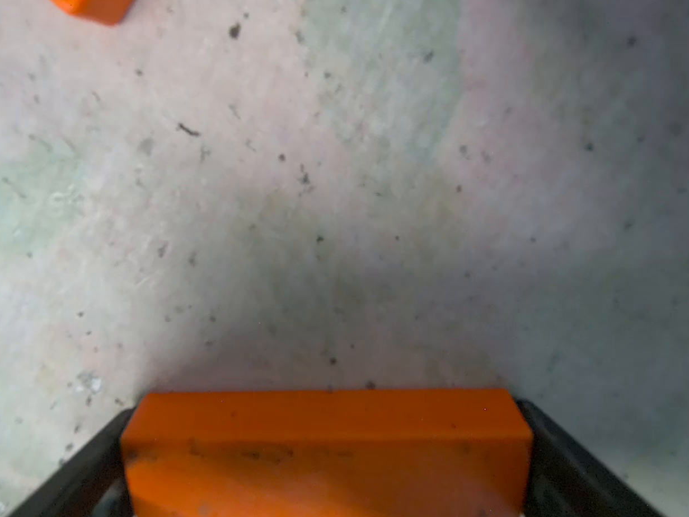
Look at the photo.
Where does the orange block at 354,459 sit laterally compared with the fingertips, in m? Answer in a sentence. The TCP must translate sideways to align with the orange block at 354,459, by 0.007 meters right.
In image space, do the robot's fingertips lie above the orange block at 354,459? Yes.
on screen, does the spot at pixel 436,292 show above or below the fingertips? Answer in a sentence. In the camera image, the spot at pixel 436,292 is above the fingertips.
